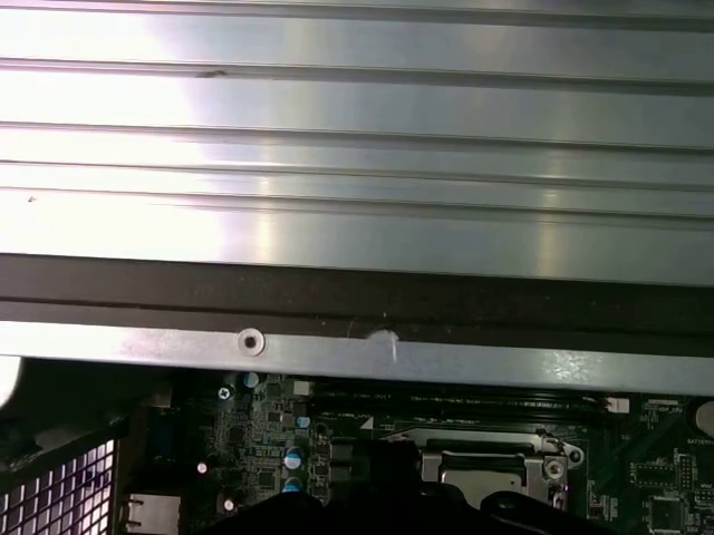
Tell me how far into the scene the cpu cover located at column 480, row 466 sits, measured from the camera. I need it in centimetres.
The cpu cover located at column 480, row 466 sits about 21.2 cm away.

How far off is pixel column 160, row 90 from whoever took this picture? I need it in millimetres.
Somewhere near 258 mm.

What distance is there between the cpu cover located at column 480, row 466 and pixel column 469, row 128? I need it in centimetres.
I'd say 18.0 cm.

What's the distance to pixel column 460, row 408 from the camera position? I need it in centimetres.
Depth: 21.9 cm.

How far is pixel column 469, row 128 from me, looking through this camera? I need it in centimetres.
Estimated at 25.1 cm.

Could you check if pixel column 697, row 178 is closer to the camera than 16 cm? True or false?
false

